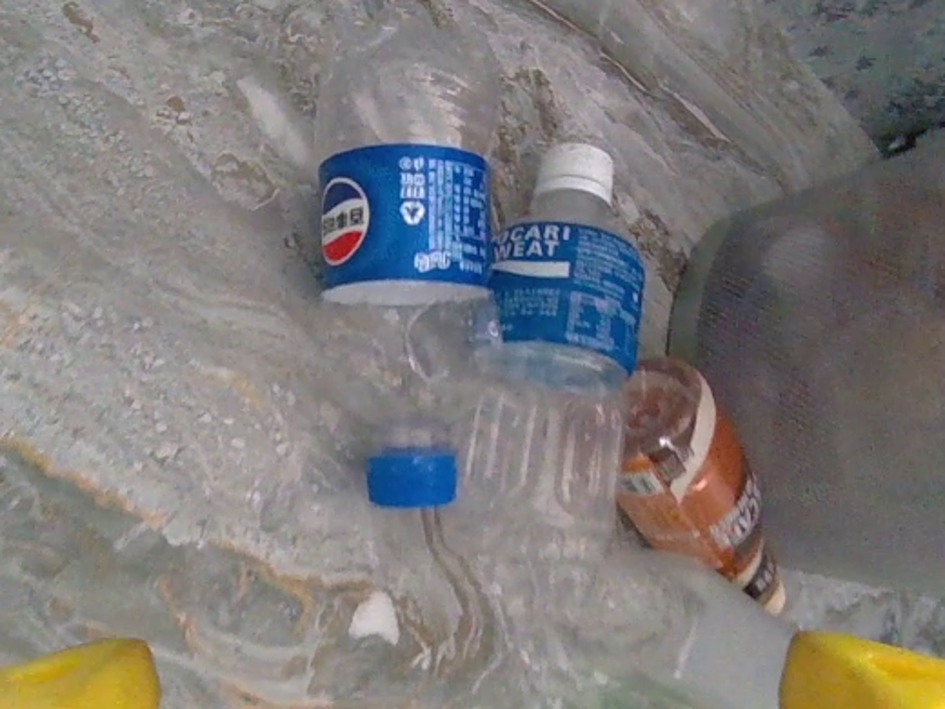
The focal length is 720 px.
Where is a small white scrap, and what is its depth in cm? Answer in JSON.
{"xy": [377, 615], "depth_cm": 26.0}
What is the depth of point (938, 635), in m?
0.566
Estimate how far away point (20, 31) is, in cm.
20.1
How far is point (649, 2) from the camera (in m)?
0.381
